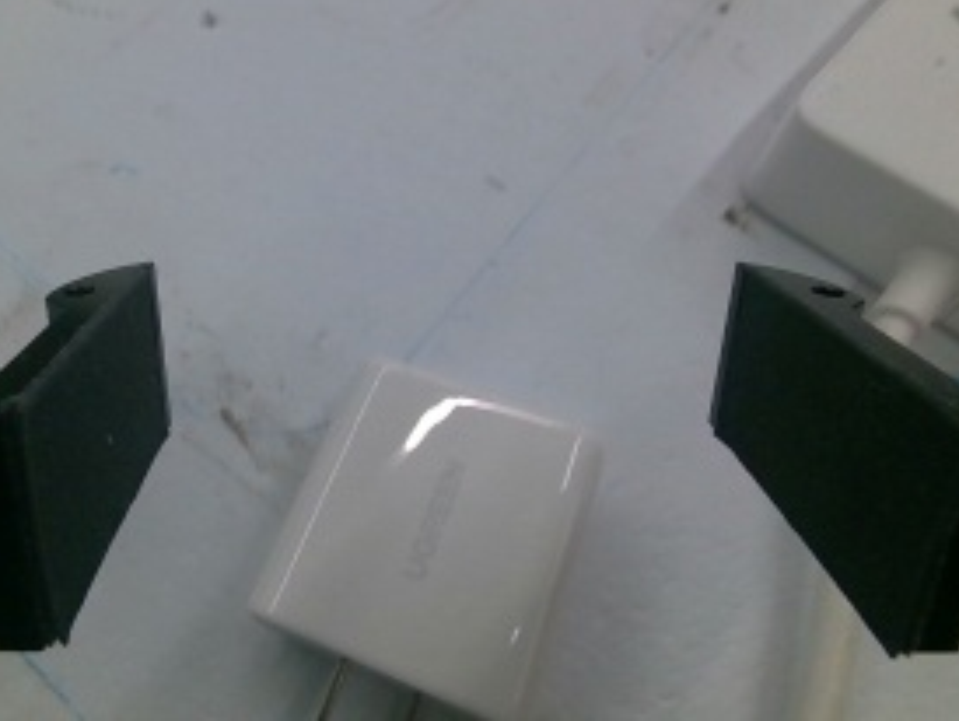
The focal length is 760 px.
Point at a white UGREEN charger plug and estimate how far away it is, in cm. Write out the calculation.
Position in the image: (428, 533)
Endpoints: (381, 669), (479, 399)
Apparent size = sqrt((479 - 381)^2 + (669 - 399)^2) = 287 px
True size: about 4.6 cm
Depth = focal length * true size / apparent size = 760 * 4.6 / 287 = 12.2 cm
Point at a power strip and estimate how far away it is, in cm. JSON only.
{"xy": [943, 152], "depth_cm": 15.3}
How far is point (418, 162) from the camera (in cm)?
19.5
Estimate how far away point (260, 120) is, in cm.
20.4
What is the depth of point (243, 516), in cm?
15.2
